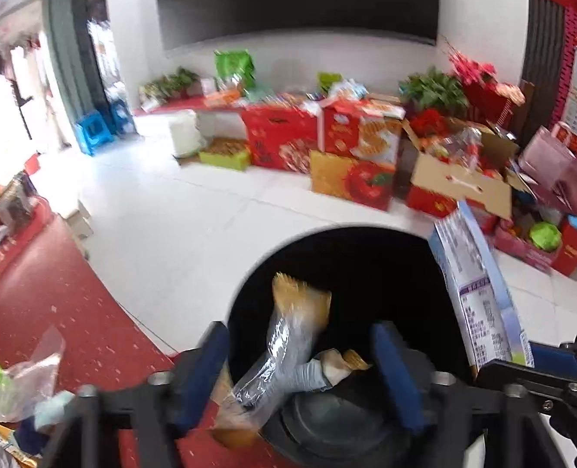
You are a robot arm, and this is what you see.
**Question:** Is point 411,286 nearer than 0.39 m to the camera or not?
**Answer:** yes

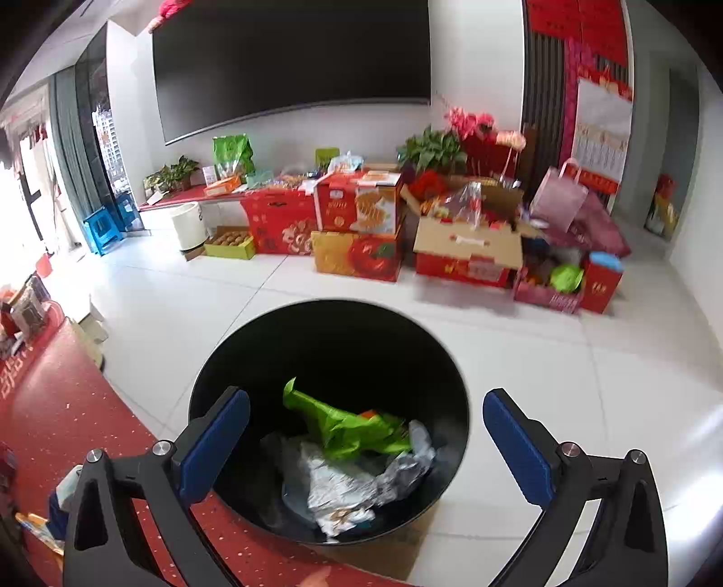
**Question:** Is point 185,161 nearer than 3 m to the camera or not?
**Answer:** yes

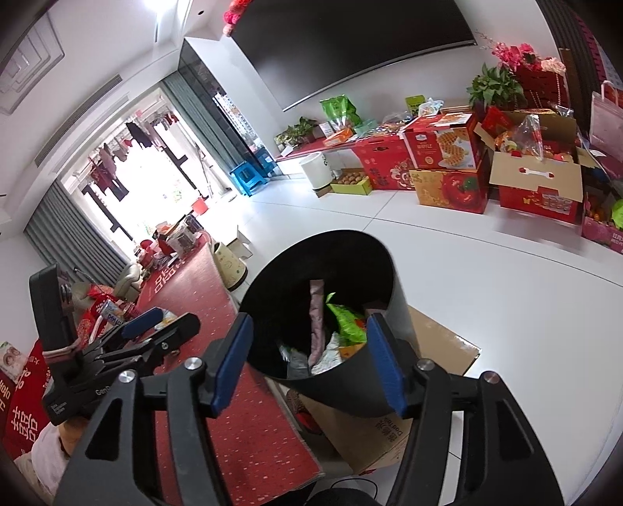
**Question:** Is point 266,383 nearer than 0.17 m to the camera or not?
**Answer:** no

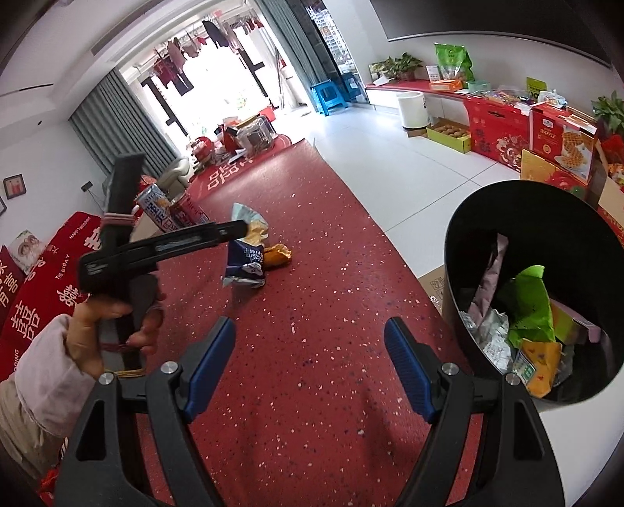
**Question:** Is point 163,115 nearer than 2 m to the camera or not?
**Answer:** no

